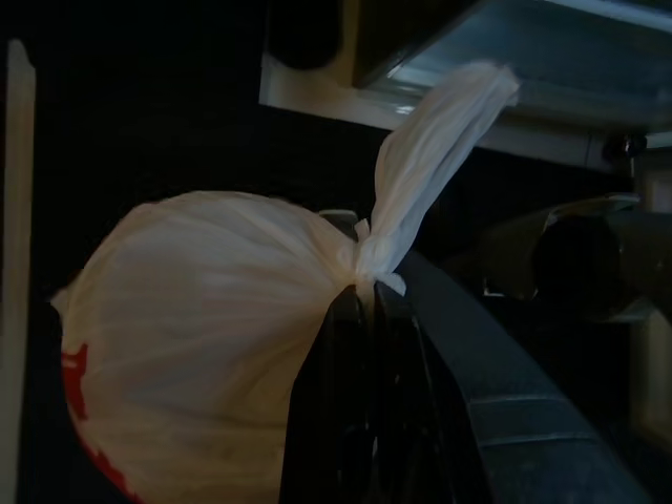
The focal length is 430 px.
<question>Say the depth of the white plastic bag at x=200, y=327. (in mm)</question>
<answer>Approx. 116 millimetres</answer>
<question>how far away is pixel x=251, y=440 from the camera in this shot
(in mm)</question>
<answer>Approx. 112 millimetres</answer>
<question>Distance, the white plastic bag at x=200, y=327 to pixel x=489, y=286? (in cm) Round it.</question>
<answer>Approx. 45 centimetres</answer>
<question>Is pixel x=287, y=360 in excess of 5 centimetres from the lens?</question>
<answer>Yes</answer>
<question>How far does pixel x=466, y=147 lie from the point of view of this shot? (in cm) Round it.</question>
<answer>Approx. 12 centimetres</answer>
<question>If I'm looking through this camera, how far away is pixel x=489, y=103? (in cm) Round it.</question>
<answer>Approx. 12 centimetres</answer>
